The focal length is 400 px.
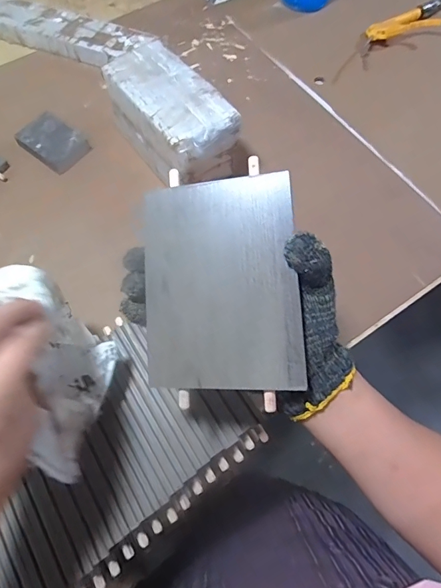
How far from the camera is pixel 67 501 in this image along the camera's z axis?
13.80 inches

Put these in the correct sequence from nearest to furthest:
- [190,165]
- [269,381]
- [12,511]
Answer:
[269,381], [12,511], [190,165]

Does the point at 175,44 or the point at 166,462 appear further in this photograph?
the point at 175,44

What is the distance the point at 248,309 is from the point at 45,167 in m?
0.479

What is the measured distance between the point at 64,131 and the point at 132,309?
1.404 ft

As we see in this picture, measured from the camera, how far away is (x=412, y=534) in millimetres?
314

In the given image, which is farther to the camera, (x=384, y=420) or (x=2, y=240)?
(x=2, y=240)

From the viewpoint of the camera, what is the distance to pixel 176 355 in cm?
29.9

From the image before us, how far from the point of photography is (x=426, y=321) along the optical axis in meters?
1.577

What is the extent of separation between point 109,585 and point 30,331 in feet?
3.803

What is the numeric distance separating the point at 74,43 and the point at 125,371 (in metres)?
0.617

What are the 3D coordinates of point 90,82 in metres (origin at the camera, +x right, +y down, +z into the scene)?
(-0.231, -0.375, 0.656)

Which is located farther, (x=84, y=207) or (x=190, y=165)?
(x=84, y=207)

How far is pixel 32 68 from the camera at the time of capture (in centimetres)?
67.7

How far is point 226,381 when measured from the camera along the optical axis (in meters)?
0.290

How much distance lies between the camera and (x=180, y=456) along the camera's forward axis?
1.210 ft

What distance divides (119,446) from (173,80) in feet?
1.492

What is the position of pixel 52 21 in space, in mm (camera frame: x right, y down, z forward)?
(-314, -509, 675)

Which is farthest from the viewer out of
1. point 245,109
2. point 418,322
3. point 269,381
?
point 418,322

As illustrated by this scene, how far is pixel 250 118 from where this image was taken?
26.38 inches

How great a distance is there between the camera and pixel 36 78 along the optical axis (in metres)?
0.664

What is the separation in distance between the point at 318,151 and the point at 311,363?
18.74 inches

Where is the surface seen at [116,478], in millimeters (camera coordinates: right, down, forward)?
(-92, 160, 359)
